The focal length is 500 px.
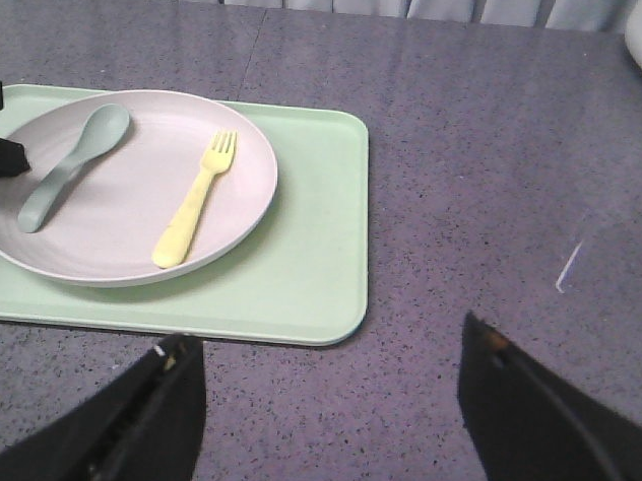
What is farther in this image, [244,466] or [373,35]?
[373,35]

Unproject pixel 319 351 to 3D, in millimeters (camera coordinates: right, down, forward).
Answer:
(-1, 74, 335)

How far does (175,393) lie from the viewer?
98 mm

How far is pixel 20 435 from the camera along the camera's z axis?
290 millimetres

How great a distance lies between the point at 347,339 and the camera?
0.34 meters

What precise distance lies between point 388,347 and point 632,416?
154 mm

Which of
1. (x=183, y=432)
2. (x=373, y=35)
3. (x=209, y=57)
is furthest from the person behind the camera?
(x=373, y=35)

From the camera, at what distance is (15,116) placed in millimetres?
481

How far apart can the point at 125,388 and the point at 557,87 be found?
603 mm

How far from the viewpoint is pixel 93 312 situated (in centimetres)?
34.1

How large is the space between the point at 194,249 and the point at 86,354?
10.2 cm

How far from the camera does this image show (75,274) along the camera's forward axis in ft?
1.18

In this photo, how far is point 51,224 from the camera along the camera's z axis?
386mm

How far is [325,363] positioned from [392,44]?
447 millimetres

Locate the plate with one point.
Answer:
(119, 231)

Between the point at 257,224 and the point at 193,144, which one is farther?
the point at 193,144

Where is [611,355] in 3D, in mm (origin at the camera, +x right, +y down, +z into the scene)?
(196, 78, 344)

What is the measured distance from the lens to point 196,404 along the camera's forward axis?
0.11 metres
